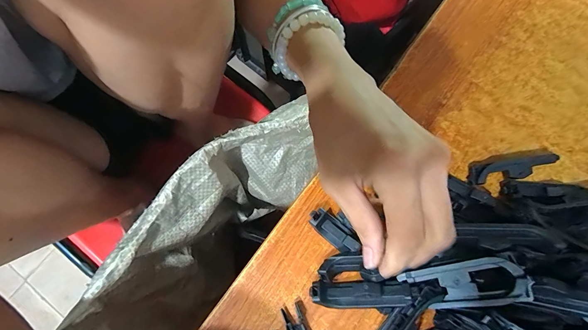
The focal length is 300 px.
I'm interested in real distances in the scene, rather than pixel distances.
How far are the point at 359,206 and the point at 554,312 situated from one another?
0.153 metres

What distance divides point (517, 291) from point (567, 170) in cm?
14.2

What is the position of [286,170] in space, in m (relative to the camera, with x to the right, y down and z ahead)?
(-0.010, 0.007, 0.390)

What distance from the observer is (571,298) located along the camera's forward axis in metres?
0.187

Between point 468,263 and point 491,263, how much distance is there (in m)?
0.014

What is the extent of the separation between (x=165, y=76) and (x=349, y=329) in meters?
0.234

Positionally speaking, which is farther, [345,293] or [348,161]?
[345,293]

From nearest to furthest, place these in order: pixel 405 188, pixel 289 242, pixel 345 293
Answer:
pixel 405 188 < pixel 345 293 < pixel 289 242

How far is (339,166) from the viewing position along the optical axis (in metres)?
0.163

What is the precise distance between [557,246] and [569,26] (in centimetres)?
23.9

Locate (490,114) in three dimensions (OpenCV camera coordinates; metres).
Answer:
(0.181, -0.047, 0.275)

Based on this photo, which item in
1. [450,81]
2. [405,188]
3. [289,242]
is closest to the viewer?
[405,188]

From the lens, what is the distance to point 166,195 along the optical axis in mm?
276

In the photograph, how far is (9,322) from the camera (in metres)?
0.221

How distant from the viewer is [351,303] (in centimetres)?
21.7

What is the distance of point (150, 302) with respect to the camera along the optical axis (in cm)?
36.3

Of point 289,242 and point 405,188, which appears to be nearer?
point 405,188

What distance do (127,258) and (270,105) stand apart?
311mm

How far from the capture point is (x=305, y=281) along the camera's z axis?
9.25 inches

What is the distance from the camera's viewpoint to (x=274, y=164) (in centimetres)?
37.3

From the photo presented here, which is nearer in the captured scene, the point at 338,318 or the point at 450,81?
the point at 338,318

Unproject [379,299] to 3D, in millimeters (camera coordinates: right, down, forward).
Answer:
(60, 95, 211)

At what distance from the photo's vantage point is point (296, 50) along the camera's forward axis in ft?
0.713
